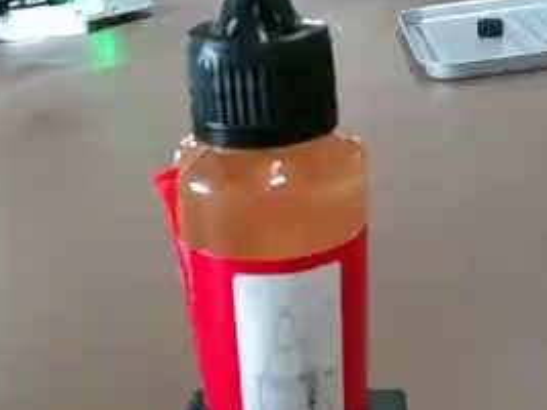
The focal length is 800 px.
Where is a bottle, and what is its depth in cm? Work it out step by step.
Pixel: (269, 183)
Edge pixels: (175, 224), (366, 222)
Size in pixels = √((366 − 175)² + (224 − 222)²) = 191 px
True size ≈ 2.9 cm
Distance from the camera = focal length × true size / size in pixels = 800 × 2.9 / 191 = 12.1 cm
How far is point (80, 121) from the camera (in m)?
0.576
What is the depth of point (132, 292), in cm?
30.0
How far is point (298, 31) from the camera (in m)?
0.113
